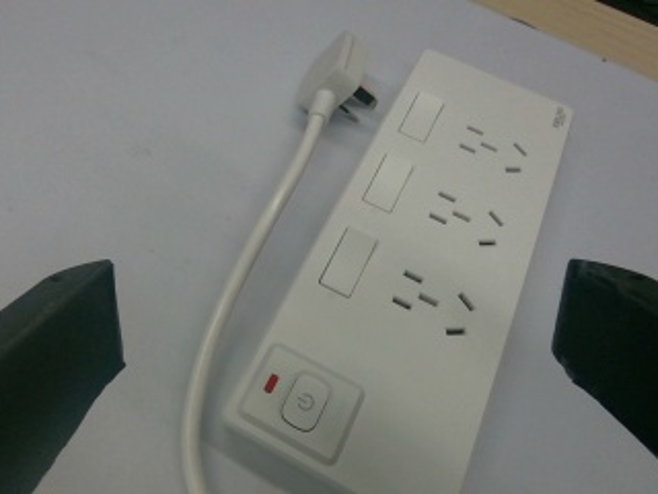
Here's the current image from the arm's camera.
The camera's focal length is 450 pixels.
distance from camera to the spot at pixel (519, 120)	0.23 m
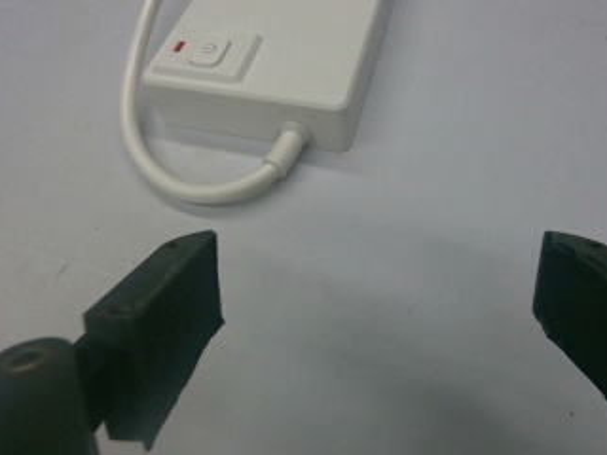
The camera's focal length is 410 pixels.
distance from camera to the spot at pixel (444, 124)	0.17 m
